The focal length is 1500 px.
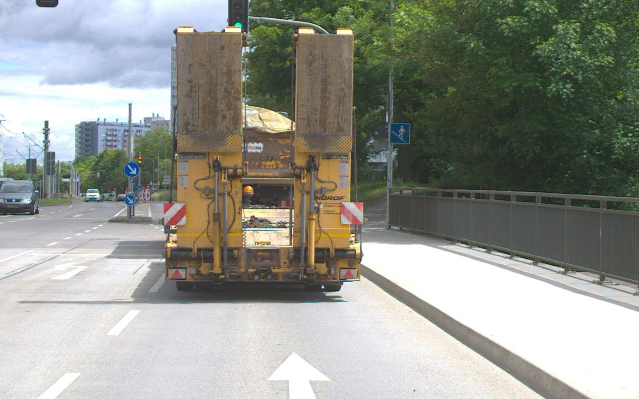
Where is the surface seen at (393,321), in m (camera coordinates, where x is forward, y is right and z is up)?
(16.93, 0.84, -1.37)

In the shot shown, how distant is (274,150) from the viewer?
97.9ft

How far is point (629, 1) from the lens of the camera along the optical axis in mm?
39916

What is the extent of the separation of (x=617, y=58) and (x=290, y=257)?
16.9 m

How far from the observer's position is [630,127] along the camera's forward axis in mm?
36092

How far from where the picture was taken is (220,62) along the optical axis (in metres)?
18.5

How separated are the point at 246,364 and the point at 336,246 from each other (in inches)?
240

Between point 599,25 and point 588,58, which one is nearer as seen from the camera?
point 588,58

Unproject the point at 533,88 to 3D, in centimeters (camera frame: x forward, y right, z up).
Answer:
(3451, 493, 255)

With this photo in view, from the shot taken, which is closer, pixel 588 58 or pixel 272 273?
pixel 272 273

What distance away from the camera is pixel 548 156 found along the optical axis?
36.1 m

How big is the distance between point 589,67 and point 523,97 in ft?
5.42

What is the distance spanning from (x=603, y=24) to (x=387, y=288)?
49.9 feet

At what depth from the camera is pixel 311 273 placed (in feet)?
61.9

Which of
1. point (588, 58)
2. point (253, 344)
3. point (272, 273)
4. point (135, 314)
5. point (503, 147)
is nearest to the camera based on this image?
point (253, 344)

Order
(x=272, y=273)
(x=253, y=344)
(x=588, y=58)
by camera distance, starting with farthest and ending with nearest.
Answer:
(x=588, y=58) → (x=272, y=273) → (x=253, y=344)

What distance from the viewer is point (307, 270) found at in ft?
62.2

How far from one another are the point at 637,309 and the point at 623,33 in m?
17.6

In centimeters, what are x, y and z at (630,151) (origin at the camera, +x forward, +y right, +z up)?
(3551, 736, 113)

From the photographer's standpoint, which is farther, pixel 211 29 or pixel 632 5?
pixel 632 5

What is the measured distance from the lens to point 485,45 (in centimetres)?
3429

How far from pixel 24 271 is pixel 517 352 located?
1458 centimetres

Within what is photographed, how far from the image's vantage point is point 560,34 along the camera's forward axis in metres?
34.1
